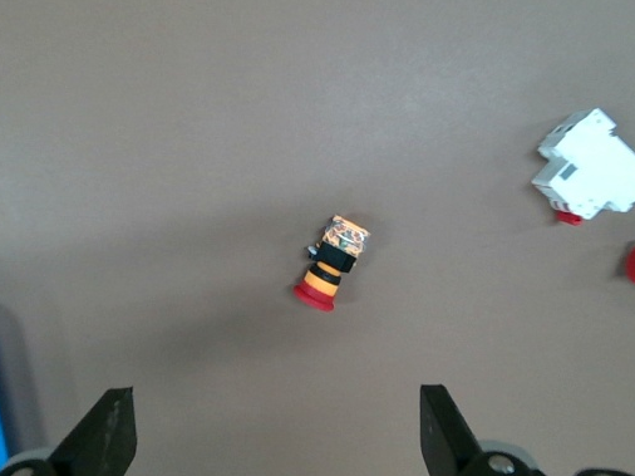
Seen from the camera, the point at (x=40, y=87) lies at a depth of 0.408m.
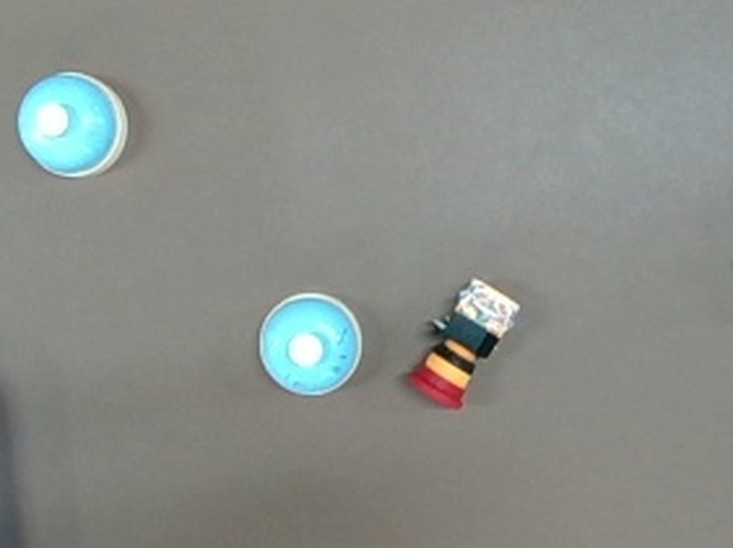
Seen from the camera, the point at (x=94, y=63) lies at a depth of 0.645m.
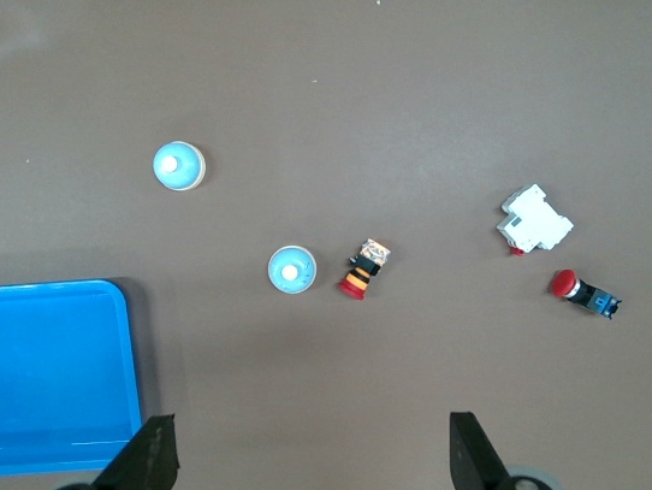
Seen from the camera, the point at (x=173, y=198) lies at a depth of 0.637m.
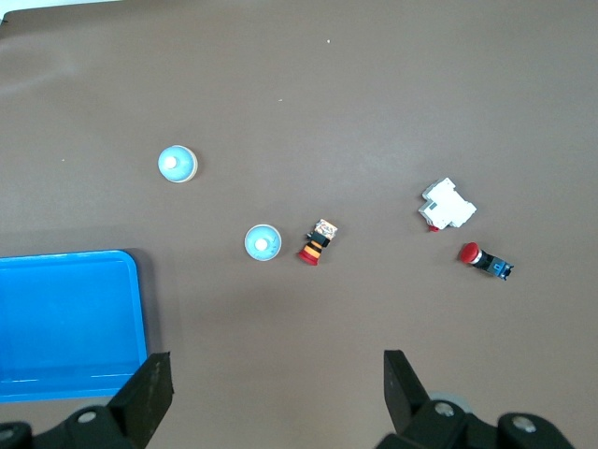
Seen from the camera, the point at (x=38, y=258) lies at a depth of 0.628m.
